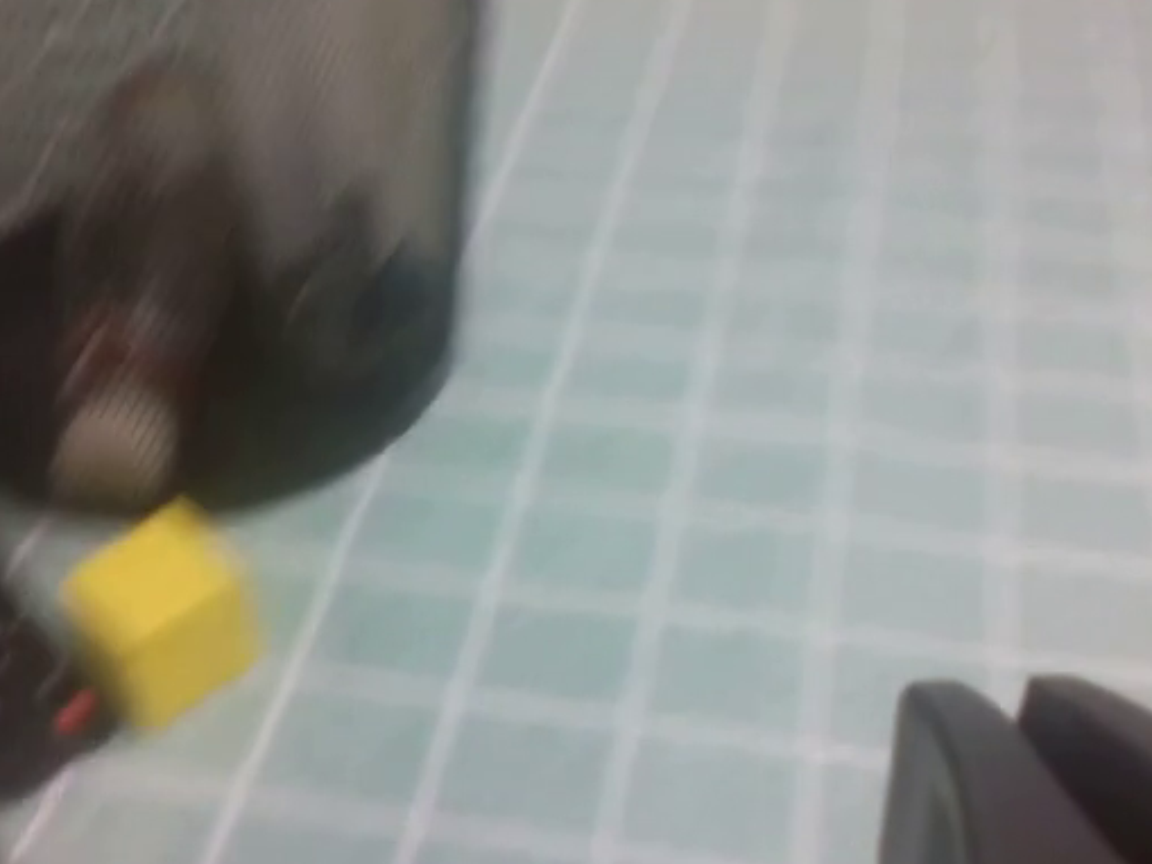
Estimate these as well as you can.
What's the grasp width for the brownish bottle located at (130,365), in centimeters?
Maybe 4.4cm.
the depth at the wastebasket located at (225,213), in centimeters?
35.5cm.
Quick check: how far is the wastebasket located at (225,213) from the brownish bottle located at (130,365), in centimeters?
Somewhere around 5.7cm.
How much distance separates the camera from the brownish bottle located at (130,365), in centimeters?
Roughly 38.5cm.
